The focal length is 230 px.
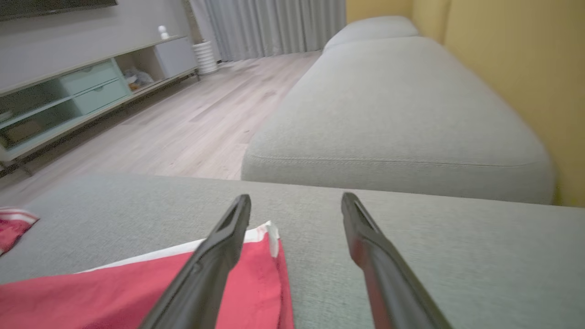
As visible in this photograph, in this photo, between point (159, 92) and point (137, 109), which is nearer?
point (137, 109)

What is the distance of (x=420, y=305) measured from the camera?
55 mm

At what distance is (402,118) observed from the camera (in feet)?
1.377

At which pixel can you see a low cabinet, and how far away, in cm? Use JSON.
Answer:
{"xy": [69, 92], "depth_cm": 155.8}

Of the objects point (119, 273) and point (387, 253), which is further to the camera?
point (119, 273)

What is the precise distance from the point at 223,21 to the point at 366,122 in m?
3.830

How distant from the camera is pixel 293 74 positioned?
2294 mm

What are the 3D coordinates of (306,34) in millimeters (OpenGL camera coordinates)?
(190, 2083, -3106)

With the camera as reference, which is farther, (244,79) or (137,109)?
(244,79)

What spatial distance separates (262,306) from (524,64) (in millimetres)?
682

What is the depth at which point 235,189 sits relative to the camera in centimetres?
31.5

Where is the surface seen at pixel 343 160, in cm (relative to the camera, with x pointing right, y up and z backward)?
(8.9, 4.0, -39.8)

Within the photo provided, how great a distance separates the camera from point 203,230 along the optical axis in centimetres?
24.8

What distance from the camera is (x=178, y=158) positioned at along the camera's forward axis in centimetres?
124.8

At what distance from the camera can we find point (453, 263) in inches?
6.99

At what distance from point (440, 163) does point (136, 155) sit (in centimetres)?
157.4

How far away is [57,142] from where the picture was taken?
69.46 inches

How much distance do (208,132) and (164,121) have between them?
57.9 cm
